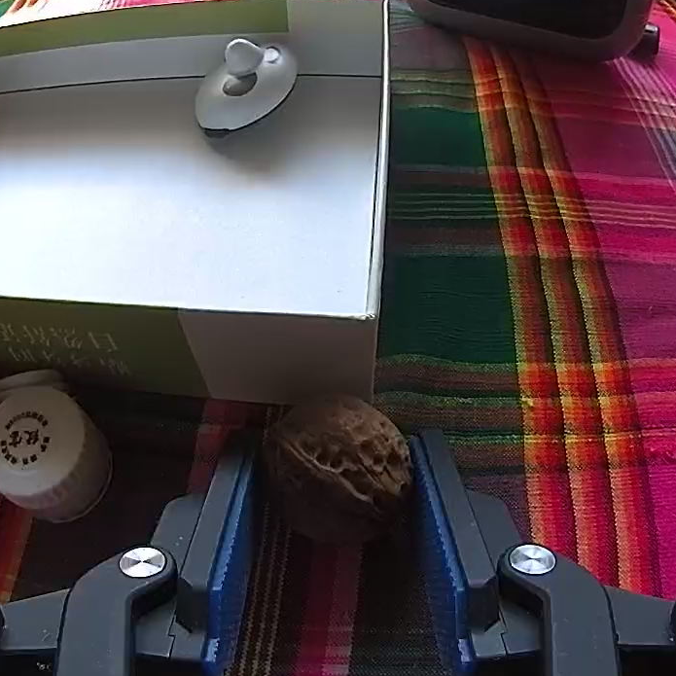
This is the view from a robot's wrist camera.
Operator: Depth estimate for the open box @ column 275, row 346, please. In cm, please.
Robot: 11.6 centimeters
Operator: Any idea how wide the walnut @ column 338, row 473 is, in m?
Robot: 0.027 meters
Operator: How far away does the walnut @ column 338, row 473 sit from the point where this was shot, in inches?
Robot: 4.1 inches
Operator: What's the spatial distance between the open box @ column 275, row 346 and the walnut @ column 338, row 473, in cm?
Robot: 2.8 centimeters
